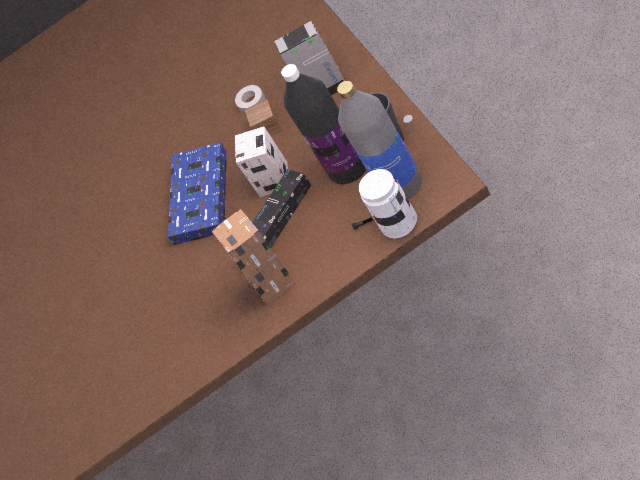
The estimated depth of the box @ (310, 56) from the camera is 12 ft.
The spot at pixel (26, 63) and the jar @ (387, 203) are 4 ft apart.
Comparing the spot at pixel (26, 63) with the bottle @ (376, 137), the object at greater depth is the spot at pixel (26, 63).
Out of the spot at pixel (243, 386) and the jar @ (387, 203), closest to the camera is the jar @ (387, 203).
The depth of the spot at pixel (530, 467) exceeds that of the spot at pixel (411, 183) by 2 ft.
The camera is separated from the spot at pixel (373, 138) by 11 ft.
